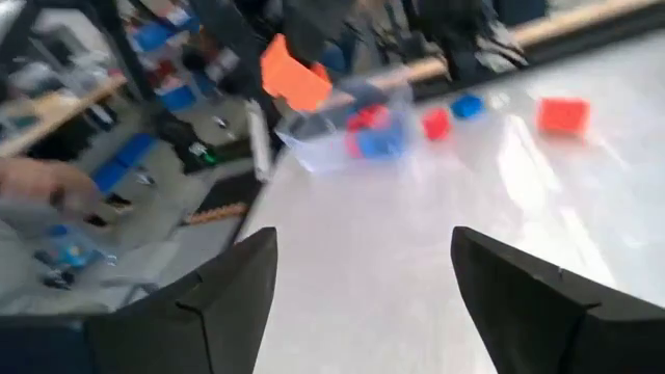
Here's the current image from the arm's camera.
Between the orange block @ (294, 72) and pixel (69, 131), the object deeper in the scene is pixel (69, 131).
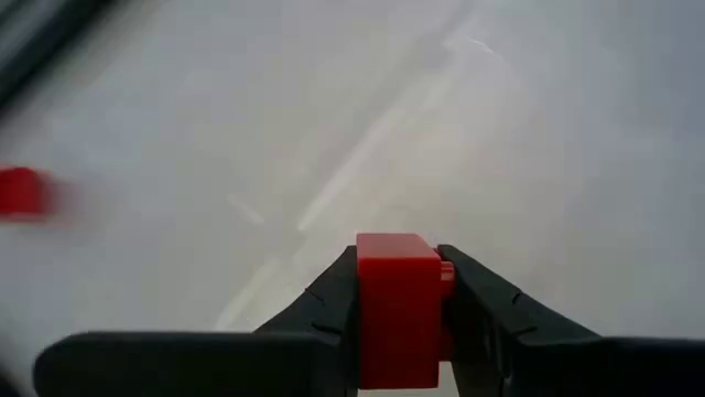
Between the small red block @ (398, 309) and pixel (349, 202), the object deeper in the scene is pixel (349, 202).
